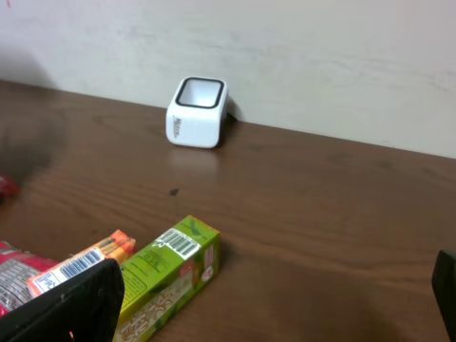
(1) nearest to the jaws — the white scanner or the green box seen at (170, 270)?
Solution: The green box.
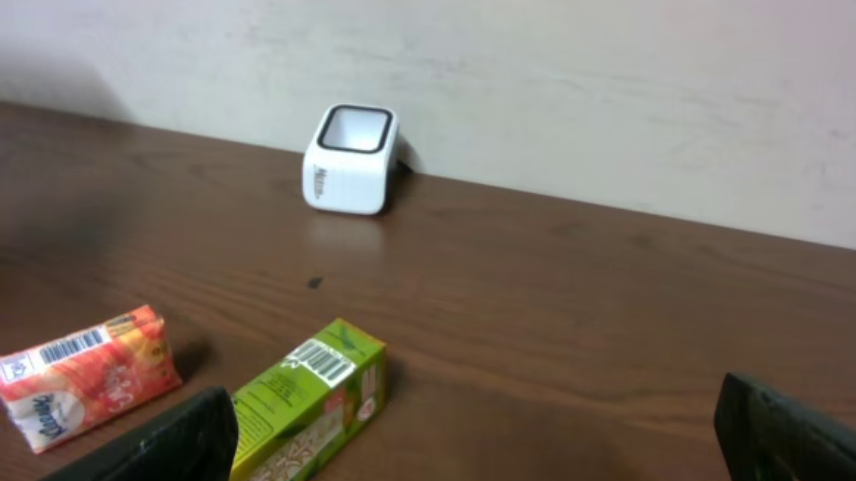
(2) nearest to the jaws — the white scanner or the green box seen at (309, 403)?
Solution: The green box.
